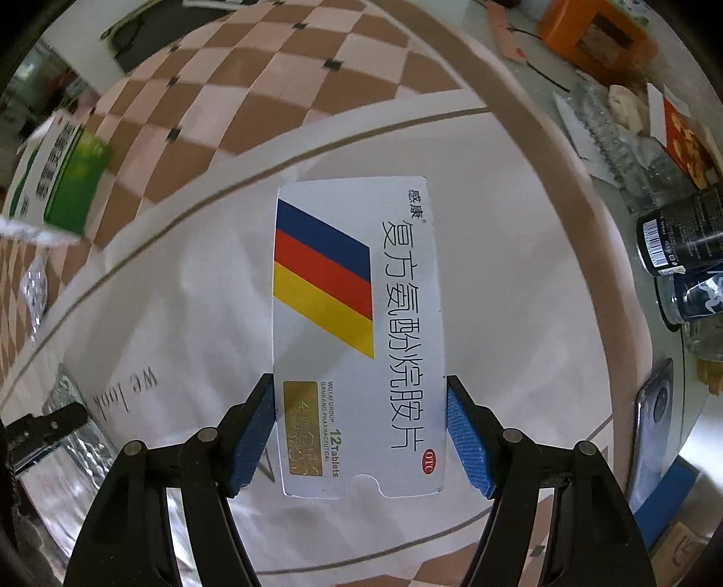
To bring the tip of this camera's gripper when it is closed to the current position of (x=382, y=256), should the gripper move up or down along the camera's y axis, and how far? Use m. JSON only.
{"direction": "up", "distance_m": 0.058}

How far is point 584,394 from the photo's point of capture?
0.13m

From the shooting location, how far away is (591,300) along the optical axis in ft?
0.43

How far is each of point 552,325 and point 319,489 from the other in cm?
14.8

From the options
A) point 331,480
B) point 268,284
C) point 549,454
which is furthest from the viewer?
point 268,284

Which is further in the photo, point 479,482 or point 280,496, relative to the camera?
point 280,496

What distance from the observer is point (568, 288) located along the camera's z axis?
5.20 inches

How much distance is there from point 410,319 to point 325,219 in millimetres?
59

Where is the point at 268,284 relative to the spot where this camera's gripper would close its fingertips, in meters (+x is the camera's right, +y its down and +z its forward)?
(-0.047, -0.047, 0.005)

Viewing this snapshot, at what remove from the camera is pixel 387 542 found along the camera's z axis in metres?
0.12

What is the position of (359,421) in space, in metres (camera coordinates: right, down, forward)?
(0.000, 0.049, 0.111)

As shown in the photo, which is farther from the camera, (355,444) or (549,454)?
(355,444)

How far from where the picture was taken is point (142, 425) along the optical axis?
0.13m

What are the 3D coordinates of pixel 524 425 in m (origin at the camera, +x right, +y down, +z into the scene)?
(0.093, 0.068, 0.128)

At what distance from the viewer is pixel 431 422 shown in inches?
4.31

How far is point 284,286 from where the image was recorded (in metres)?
0.12

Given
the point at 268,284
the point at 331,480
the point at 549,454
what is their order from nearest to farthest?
the point at 549,454 → the point at 331,480 → the point at 268,284

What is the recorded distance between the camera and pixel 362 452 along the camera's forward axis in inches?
4.31

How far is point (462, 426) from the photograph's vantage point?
0.299 ft

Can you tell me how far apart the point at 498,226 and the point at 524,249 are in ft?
0.07

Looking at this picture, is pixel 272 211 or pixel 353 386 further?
pixel 272 211

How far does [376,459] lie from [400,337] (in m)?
0.06

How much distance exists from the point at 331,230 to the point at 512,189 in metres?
0.11

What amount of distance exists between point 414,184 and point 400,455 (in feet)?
0.41

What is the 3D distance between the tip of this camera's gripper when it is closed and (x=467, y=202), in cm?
11.0

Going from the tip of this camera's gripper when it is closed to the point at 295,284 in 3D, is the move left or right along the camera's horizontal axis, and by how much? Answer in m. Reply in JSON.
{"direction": "left", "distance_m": 0.029}

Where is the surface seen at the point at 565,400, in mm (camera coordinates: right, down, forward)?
(123, 57, 127)
